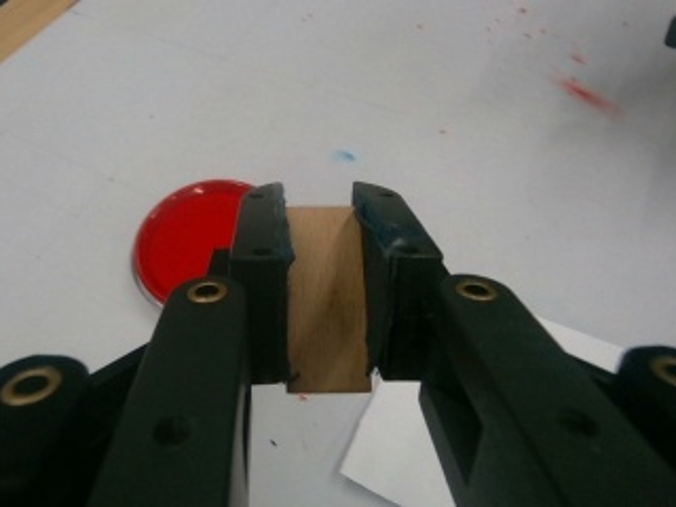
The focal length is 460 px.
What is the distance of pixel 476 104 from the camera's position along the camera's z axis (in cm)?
28.7

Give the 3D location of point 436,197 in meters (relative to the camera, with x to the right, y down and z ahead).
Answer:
(0.052, -0.030, 0.252)

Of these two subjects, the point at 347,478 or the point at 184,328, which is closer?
the point at 184,328

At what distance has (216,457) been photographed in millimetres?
47

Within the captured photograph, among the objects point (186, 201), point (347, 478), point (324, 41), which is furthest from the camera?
point (324, 41)

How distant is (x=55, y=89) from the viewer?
0.980 feet

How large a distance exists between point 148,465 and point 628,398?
2.47 inches

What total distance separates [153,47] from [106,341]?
0.223m

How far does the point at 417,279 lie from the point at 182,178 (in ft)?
0.687

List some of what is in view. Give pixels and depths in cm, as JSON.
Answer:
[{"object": "small wooden block", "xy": [328, 296], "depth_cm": 9.5}]

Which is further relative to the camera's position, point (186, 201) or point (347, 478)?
point (186, 201)

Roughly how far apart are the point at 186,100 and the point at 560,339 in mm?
253

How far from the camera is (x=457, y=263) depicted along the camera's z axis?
0.761 ft

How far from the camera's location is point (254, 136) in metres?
0.276

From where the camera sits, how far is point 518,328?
0.234 ft

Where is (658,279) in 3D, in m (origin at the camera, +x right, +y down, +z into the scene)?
(0.148, 0.012, 0.228)

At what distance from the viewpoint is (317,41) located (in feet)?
1.051

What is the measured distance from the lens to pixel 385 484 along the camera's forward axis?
17.9cm
